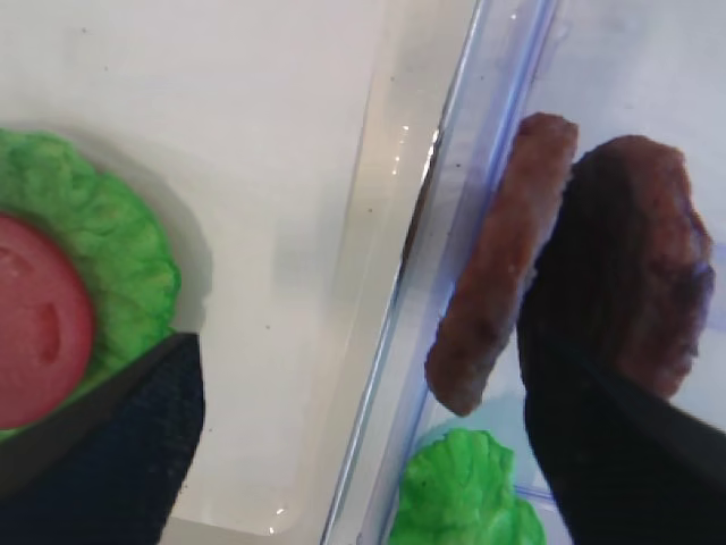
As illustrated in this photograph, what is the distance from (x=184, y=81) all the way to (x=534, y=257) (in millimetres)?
144

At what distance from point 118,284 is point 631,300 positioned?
167mm

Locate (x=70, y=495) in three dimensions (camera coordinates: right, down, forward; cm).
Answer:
(-3.7, 3.1, 7.1)

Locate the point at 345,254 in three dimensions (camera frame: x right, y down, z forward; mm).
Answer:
(-8, 0, 219)

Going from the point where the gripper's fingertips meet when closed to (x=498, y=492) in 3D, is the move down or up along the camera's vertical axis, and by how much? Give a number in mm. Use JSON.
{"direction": "down", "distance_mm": 58}

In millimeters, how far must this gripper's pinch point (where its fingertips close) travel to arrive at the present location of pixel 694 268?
76

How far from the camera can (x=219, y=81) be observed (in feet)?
0.66

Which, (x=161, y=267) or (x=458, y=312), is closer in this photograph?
(x=458, y=312)

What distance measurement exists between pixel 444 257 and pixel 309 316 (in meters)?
0.06

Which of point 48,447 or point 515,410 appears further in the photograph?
point 515,410

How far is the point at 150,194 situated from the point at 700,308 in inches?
7.24

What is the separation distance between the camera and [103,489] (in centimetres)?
8.0

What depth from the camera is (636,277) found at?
13.0cm

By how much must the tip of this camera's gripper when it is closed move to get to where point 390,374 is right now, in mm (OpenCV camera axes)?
(11, 26, 113)

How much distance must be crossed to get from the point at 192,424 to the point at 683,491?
0.291 feet

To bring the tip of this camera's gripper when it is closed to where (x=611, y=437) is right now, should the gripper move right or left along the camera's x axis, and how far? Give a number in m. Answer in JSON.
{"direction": "right", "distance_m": 0.038}

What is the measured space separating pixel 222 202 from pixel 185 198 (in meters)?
0.01

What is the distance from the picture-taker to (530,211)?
0.415 feet

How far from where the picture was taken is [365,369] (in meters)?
0.23

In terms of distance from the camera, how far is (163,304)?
0.20 meters

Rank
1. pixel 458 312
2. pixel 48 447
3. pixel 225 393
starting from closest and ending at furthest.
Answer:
pixel 48 447 → pixel 458 312 → pixel 225 393

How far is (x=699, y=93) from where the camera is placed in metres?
0.20

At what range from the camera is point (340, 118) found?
0.20 m

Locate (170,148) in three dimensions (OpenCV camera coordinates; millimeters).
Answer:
(-73, -40, 208)

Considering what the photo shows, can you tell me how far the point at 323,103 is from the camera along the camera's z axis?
0.667 feet

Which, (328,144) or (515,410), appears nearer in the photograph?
(328,144)

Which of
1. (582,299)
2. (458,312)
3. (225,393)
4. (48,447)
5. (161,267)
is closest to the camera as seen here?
(48,447)
